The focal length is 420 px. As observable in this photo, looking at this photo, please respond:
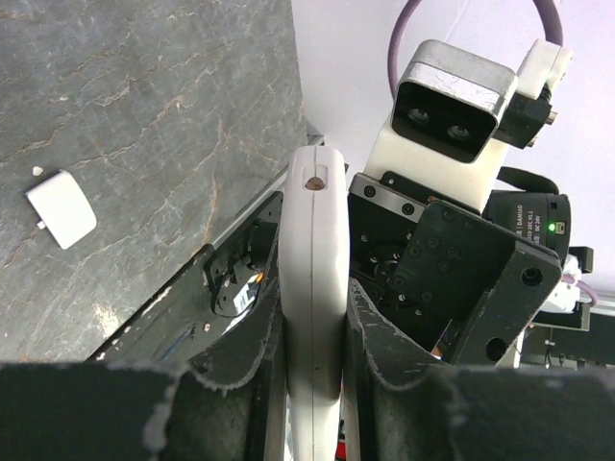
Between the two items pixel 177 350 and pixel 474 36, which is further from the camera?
pixel 474 36

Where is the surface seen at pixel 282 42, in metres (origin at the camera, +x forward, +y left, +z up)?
(0.597, 0.035, 0.271)

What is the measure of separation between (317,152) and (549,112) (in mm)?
95

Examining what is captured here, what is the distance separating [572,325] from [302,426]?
42.7 cm

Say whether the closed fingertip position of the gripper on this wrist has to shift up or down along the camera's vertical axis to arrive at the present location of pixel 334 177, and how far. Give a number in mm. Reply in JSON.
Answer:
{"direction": "up", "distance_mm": 34}

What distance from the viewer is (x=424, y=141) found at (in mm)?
190

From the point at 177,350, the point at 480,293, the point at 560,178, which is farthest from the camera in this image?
the point at 560,178

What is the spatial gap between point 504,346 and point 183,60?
14.98 inches

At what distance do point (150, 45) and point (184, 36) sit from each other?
51 millimetres

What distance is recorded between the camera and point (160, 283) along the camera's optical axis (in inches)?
16.07

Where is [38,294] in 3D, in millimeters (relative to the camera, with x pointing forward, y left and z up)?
(294, 188, -45)

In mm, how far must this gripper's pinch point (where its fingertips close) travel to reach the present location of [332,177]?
50

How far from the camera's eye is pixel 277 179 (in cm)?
62.6

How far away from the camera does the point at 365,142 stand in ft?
2.463

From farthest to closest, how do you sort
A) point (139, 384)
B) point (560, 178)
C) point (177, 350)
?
1. point (560, 178)
2. point (177, 350)
3. point (139, 384)

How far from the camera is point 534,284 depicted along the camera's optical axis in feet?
0.542

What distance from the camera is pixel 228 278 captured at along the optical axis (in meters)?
0.502

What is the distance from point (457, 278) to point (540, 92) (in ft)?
0.276

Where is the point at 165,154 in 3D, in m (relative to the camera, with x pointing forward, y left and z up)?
(0.399, 0.135, 0.073)

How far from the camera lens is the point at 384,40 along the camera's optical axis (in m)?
0.649

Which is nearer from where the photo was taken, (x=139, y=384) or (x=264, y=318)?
(x=139, y=384)

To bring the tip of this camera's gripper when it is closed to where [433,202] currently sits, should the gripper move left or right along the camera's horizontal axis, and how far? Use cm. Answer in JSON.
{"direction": "right", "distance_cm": 5.3}

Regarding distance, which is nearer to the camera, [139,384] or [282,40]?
[139,384]

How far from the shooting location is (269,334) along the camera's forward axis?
0.093m

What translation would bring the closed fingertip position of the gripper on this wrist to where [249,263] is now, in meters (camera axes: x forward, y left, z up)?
(0.393, 0.078, -0.023)

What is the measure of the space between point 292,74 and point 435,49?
1.682 feet

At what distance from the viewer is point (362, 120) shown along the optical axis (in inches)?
28.84
